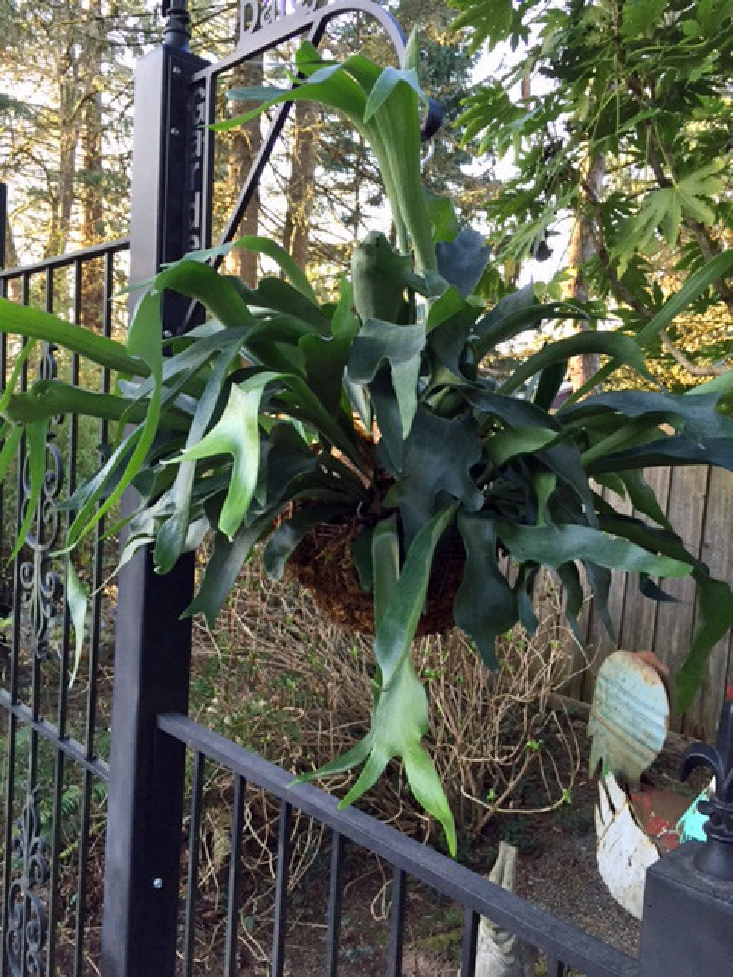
- viewer distance to the hanging basket (m): 2.33
- viewer distance to the dry shrub (m): 4.32
- viewer distance to the point at x=216, y=658 (m): 4.61
